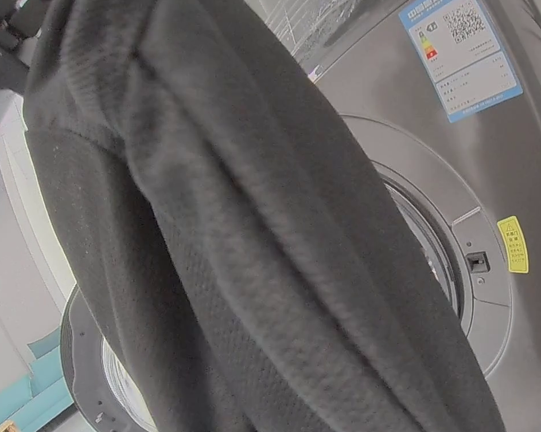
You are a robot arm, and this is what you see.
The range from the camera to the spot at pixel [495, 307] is twenty-three centimetres.
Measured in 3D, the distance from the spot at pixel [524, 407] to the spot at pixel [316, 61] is forty-eight centimetres.
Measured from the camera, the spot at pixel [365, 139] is thirty-two centimetres away.
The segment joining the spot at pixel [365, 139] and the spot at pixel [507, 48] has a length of seventeen centimetres.
